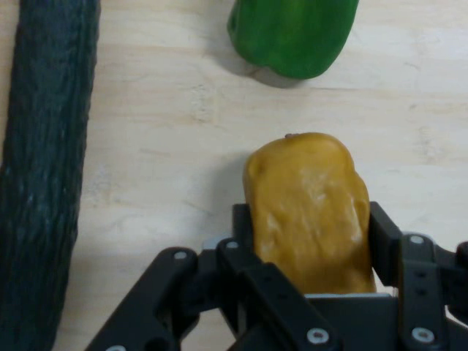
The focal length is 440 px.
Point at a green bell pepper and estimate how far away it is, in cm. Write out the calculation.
Position in the image: (292, 33)
Opposite edges: (230, 39), (346, 39)
Size in pixels = 346 - 230 = 116 px
Real size: about 6.4 cm
Depth = focal length * real size / size in pixels = 440 * 6.4 / 116 = 24.3 cm
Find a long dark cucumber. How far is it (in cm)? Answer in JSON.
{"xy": [44, 168], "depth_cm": 18.8}
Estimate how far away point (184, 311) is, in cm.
13.8
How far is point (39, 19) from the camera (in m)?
0.21
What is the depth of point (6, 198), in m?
0.18
